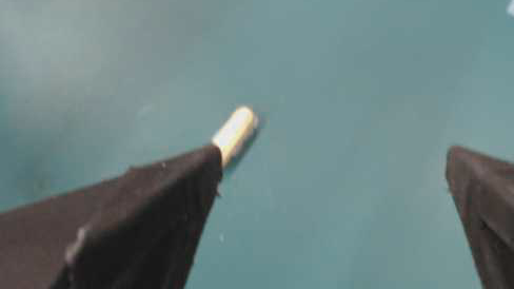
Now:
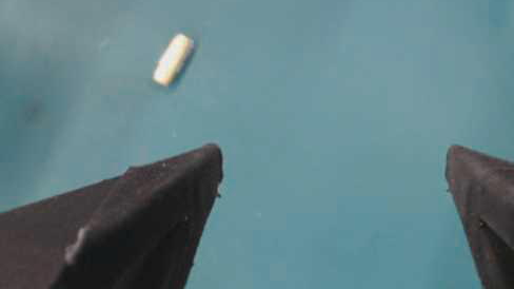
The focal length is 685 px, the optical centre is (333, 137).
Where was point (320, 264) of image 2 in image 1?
out of view
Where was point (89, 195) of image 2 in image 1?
on the gripper
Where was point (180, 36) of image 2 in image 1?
[244, 110]
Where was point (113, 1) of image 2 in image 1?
[165, 62]
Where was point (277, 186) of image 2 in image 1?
out of view
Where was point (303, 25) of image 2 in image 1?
[395, 116]
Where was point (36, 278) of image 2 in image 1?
on the gripper
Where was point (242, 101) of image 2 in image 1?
[313, 200]
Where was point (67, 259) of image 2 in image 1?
on the gripper
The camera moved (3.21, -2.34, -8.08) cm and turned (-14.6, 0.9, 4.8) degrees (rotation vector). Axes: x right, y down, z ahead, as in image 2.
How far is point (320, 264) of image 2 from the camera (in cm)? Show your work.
In image 1: out of view, so can't triangulate
Depth by eye ≈ 32.7 cm
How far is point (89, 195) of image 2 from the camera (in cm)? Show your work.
In image 1: it moves with the camera, so can't triangulate
Depth by eye ≈ 10.2 cm
